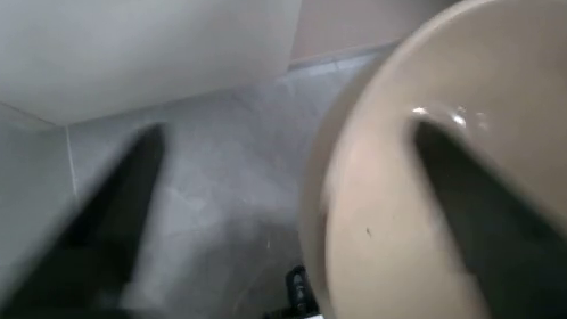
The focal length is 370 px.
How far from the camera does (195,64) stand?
51.6cm

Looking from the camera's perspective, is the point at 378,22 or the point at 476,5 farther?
the point at 378,22

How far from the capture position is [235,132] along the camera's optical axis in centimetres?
73.4

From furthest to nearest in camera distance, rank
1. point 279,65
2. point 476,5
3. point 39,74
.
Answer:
point 279,65 > point 39,74 > point 476,5

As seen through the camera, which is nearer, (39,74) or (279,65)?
(39,74)

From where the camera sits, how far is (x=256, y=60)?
558mm

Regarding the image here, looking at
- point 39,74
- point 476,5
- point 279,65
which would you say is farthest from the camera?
point 279,65

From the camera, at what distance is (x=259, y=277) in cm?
69.4

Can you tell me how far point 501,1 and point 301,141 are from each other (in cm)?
59.9

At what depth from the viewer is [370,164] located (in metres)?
0.187

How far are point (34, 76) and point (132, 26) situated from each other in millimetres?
151

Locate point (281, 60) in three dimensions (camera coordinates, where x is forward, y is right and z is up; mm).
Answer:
(586, -3, 156)

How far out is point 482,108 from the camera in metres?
0.189

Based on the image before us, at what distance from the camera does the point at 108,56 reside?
0.429m

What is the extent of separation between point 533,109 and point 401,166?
65 mm

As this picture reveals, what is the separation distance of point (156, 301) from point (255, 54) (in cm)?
47.6

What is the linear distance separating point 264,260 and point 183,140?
0.909 ft

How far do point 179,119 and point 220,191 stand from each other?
0.167 m

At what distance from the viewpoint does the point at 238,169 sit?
0.723m

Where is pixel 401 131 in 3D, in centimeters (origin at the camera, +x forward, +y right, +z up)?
(19.3, 6.0, 1.4)

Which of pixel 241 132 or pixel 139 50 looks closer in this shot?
pixel 139 50

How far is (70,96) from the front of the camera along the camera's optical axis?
506 mm

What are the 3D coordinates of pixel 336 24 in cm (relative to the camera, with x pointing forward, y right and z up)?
(65.9, 9.3, 24.0)
